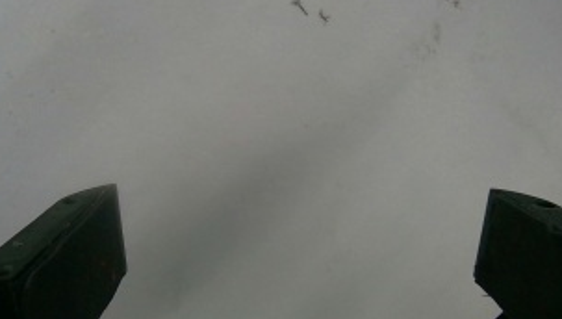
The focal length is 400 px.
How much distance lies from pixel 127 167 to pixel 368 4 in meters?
0.118

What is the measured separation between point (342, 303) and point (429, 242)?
5.0cm

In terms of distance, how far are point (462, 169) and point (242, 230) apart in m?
0.106

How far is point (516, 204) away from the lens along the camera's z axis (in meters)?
0.084

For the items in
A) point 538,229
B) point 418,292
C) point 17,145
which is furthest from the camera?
point 418,292

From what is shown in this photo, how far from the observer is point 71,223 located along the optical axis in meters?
0.072

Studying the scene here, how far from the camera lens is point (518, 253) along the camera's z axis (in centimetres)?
8.2

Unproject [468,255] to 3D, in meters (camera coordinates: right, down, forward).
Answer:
(0.091, 0.047, 0.198)

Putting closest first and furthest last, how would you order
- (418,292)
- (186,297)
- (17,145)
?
(17,145) < (186,297) < (418,292)

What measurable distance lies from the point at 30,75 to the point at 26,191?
45mm

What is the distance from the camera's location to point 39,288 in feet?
0.191

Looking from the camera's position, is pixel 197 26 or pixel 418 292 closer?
pixel 197 26

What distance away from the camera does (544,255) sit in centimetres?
7.5

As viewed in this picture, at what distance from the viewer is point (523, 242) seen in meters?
0.080

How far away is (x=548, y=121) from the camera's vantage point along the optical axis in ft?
0.644

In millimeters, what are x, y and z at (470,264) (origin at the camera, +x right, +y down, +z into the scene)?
(92, 51, 199)

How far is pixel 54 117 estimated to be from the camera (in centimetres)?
14.8

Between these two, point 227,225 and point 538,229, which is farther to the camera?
point 227,225

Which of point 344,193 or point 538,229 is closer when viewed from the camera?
point 538,229

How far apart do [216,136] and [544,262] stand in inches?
4.71

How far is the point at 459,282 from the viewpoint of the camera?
0.200 metres

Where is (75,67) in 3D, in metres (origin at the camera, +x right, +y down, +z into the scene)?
(-0.077, -0.034, 0.147)

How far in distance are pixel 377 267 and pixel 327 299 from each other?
0.091 feet
